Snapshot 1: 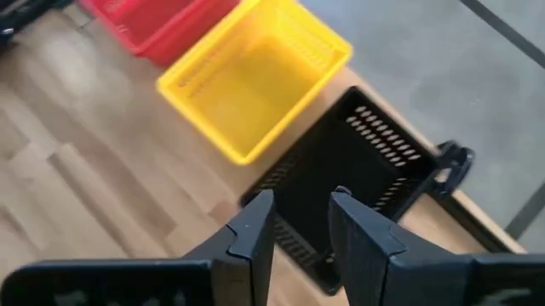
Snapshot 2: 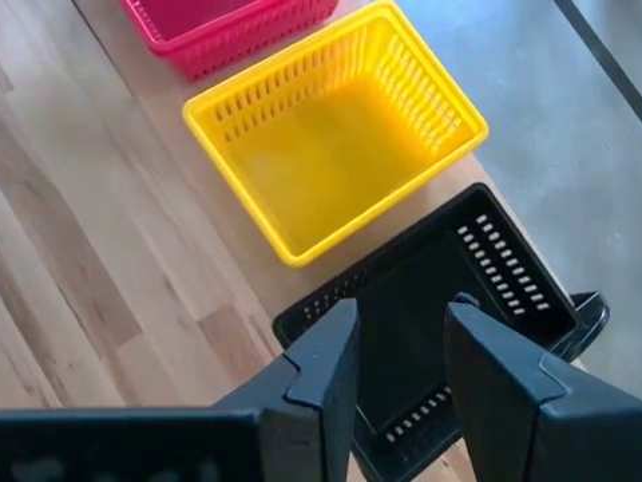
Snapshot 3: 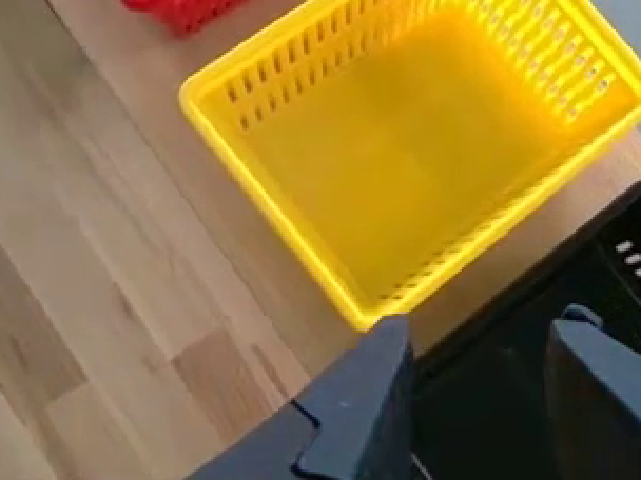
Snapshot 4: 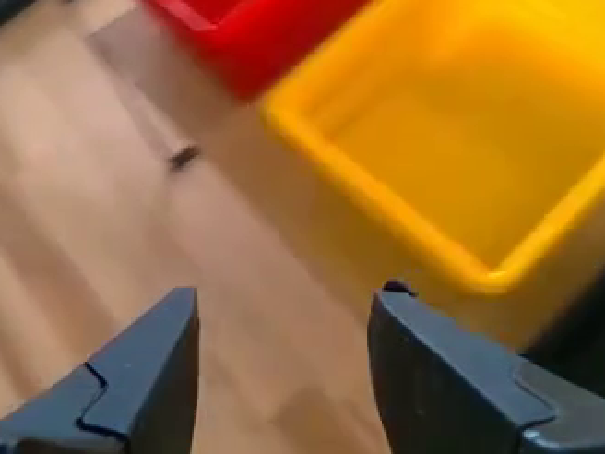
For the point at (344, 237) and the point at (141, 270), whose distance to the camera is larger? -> The point at (141, 270)
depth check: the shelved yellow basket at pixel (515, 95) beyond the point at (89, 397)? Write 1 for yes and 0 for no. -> 1
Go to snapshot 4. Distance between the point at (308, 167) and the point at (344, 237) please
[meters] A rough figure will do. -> 0.04 metres
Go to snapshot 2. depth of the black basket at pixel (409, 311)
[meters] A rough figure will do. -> 0.43 metres
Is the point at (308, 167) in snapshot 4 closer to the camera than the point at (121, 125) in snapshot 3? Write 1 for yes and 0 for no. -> 1
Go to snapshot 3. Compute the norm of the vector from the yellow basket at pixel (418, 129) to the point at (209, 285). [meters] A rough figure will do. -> 0.20 metres
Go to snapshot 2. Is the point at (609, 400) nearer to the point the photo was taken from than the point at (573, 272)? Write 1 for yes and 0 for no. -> 1
